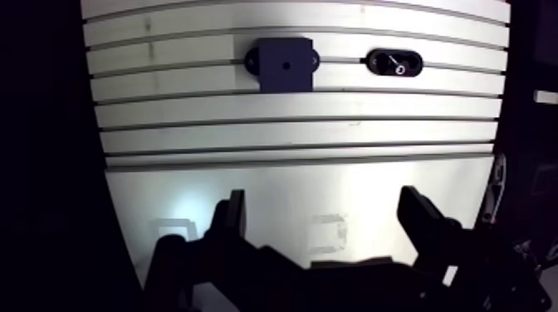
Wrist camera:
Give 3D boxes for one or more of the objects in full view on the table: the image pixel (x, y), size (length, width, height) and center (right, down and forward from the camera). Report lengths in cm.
black oval plastic part: [389, 62]; [10.4, 4.3, 5.0]; [19.4, -15.1, 48.0] cm

